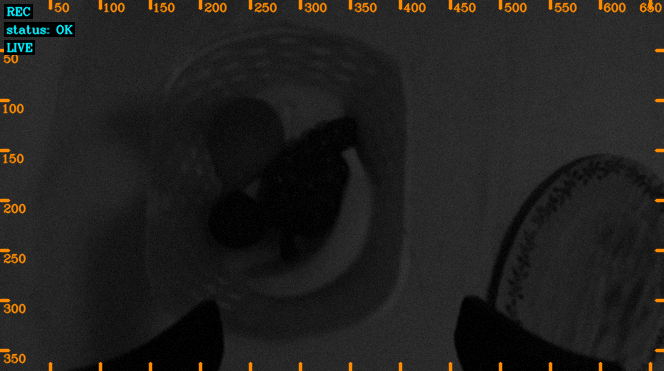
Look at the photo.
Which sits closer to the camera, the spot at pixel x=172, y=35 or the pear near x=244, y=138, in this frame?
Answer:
the pear near x=244, y=138
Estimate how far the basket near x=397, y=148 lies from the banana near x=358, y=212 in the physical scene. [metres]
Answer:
about 0.075 m
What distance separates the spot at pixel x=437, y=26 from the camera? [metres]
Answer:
about 0.384 m
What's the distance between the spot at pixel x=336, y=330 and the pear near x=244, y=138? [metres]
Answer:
about 0.166 m
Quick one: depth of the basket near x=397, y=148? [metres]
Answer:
about 0.272 m
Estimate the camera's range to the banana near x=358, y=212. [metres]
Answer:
about 0.322 m
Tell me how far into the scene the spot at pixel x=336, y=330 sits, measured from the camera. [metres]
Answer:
about 0.254 m
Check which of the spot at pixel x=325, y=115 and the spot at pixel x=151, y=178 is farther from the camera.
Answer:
the spot at pixel x=325, y=115
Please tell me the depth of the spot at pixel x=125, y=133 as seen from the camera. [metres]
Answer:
about 0.371 m
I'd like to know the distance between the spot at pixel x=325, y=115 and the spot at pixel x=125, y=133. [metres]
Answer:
about 0.219 m
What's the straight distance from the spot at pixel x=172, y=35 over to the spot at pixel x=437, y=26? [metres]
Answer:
about 0.293 m
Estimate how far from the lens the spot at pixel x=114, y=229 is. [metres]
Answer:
about 0.371 m
